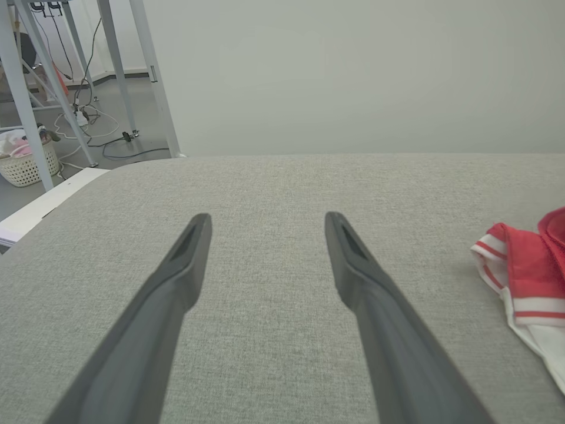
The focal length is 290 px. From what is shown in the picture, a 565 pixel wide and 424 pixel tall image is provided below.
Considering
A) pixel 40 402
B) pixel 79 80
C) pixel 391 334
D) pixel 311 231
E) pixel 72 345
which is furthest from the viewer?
pixel 79 80

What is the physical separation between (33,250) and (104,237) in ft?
0.27

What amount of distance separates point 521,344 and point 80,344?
0.30 m

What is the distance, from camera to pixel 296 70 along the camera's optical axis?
56.2 centimetres

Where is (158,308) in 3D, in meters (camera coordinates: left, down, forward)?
(0.030, 0.023, 0.067)

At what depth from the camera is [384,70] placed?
54.6 centimetres

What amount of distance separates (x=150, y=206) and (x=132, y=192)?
0.192 feet

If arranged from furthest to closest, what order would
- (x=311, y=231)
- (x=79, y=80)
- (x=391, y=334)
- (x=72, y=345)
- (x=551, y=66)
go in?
(x=79, y=80) > (x=551, y=66) > (x=311, y=231) > (x=72, y=345) > (x=391, y=334)

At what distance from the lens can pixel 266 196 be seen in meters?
0.33

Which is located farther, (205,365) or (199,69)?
(199,69)

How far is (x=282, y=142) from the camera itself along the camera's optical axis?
663mm

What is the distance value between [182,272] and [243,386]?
13.8 centimetres

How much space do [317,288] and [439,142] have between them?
1.747ft

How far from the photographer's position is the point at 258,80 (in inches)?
22.87

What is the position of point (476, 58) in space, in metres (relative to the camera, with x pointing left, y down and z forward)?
(-0.343, -0.273, 0.518)

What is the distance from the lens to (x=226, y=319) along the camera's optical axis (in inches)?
8.36

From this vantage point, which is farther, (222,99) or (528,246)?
(222,99)

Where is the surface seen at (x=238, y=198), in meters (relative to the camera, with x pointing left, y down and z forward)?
(0.051, -0.016, 0.330)

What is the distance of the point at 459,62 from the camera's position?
0.53m

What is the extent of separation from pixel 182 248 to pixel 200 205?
24.4 centimetres

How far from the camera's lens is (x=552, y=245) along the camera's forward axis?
0.19 m

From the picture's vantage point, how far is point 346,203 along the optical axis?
0.31m

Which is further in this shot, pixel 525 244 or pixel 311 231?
pixel 311 231
